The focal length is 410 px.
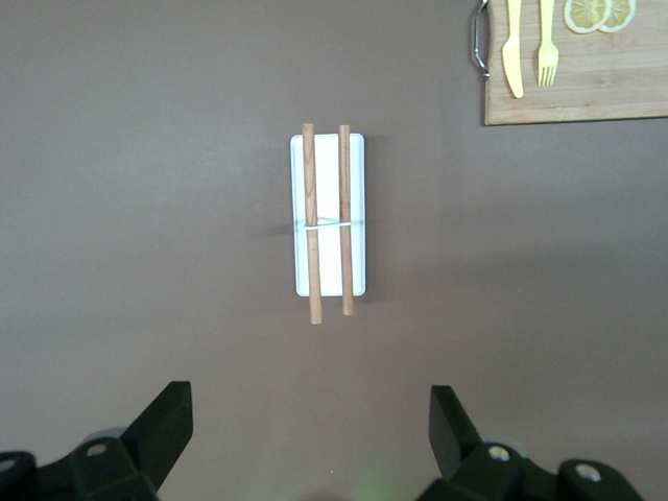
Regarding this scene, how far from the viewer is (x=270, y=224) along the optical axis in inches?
24.07

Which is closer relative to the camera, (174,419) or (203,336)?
(174,419)

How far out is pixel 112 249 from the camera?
621 millimetres

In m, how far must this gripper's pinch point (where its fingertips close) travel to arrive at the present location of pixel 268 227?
0.469

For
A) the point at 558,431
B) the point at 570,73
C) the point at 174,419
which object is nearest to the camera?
the point at 174,419

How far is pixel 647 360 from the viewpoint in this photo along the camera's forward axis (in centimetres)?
63.8

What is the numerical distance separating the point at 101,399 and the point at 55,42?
0.550 m

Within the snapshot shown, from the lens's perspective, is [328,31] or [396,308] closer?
[328,31]

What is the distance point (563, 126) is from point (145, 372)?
29.35 inches

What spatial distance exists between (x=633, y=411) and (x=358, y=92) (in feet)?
2.197

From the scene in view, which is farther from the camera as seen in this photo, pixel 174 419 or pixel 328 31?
pixel 328 31

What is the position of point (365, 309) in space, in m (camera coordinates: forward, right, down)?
(0.632, 0.045, 0.085)

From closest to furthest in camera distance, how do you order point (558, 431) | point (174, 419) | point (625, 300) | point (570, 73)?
point (174, 419)
point (570, 73)
point (625, 300)
point (558, 431)

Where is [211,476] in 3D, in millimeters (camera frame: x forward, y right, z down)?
(690, -217, 381)

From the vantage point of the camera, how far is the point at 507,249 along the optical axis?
0.612 metres

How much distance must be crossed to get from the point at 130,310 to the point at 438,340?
49.0 cm

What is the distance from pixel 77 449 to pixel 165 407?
28 mm

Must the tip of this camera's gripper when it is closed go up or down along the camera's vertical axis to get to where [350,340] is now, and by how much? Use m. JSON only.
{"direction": "down", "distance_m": 0.074}

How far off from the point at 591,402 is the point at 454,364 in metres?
0.235

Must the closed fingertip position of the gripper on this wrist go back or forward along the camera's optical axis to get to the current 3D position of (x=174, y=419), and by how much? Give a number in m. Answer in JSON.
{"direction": "back", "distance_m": 0.029}

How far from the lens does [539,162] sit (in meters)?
0.588

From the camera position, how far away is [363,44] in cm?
56.4

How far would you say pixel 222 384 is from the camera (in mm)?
659

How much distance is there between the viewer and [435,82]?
571 mm

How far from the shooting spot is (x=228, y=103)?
1.906ft

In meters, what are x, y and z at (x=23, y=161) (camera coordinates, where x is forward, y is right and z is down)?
(0.599, -0.468, -0.140)

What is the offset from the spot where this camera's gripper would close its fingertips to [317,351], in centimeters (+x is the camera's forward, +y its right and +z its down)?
(48.2, -2.1, 9.1)
